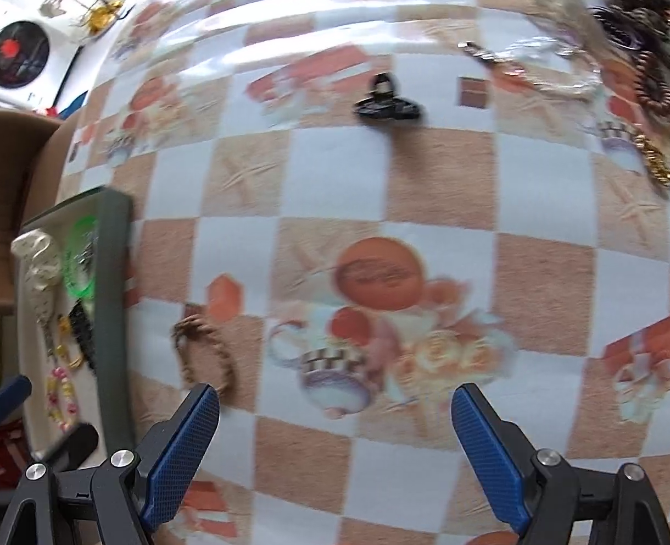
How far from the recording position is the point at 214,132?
0.790 ft

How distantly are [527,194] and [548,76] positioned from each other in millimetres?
99

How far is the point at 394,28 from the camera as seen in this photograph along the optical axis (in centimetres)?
20.7

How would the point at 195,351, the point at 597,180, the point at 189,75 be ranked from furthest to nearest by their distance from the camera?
the point at 189,75
the point at 195,351
the point at 597,180

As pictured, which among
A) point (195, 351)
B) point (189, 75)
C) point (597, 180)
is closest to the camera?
point (597, 180)

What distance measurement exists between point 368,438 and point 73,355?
302 millimetres

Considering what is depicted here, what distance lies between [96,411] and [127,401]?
60mm

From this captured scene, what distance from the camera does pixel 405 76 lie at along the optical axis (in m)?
0.201

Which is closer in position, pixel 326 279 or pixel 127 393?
pixel 326 279

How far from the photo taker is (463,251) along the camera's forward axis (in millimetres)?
181

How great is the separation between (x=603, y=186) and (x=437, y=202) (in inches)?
4.48

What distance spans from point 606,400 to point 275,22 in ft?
1.249

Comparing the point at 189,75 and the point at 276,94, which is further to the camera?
the point at 189,75

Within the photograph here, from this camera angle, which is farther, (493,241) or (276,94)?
(276,94)

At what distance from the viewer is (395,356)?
18.5 centimetres

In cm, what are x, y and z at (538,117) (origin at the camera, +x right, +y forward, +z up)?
(13.0, 17.3, 10.3)

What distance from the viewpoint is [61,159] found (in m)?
0.529

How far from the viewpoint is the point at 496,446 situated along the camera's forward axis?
0.236 ft

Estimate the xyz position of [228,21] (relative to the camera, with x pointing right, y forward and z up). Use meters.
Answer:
(-0.104, 0.256, 0.252)

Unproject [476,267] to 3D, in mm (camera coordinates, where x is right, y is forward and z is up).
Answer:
(79, 178, 4)

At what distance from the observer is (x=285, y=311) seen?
0.207m

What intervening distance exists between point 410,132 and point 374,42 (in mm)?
88

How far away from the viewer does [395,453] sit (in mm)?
178
